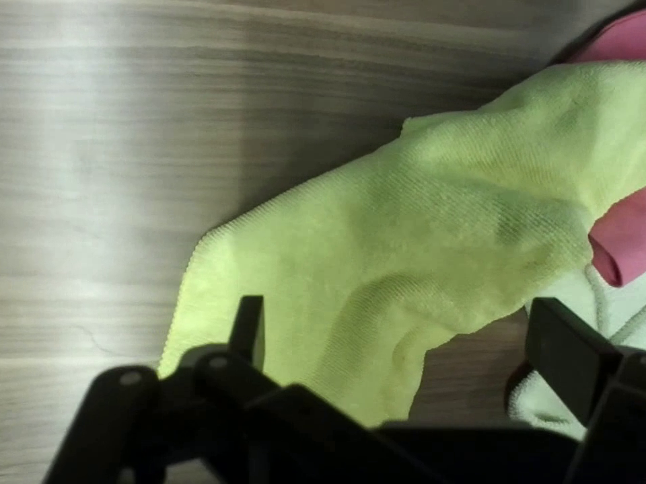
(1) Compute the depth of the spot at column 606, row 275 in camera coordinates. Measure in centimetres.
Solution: 25.3 centimetres
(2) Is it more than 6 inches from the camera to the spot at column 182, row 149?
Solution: yes
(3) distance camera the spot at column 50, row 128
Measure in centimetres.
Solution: 22.4 centimetres
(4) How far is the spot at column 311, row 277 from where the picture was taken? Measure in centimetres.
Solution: 24.8 centimetres
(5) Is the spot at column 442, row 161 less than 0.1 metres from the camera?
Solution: no
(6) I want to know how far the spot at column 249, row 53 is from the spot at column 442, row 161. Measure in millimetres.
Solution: 104 millimetres
